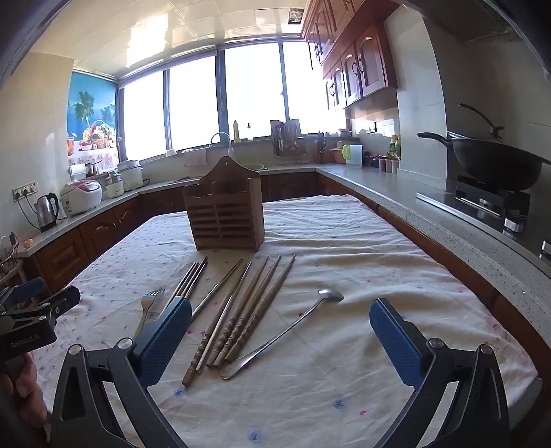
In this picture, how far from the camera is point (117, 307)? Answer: 25.0 centimetres
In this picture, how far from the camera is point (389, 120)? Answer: 121.8 centimetres
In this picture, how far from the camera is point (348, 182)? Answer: 79.7 centimetres
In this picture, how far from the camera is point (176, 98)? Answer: 179.2 centimetres
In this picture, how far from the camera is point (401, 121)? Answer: 78.0 centimetres
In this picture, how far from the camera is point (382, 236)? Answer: 41.9 centimetres
